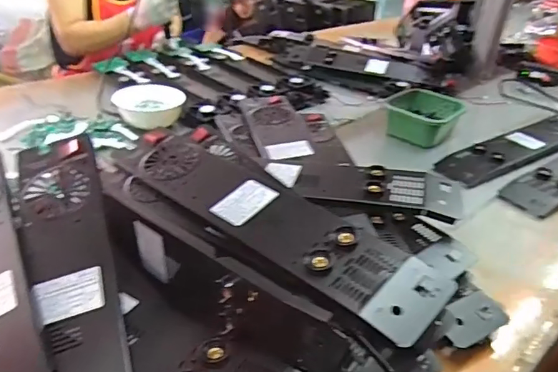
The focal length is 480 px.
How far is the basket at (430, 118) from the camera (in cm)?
110.9
